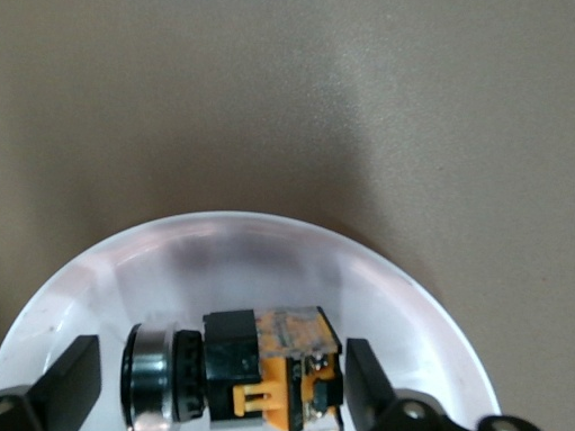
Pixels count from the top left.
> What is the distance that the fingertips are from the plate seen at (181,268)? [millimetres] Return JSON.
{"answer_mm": 36}
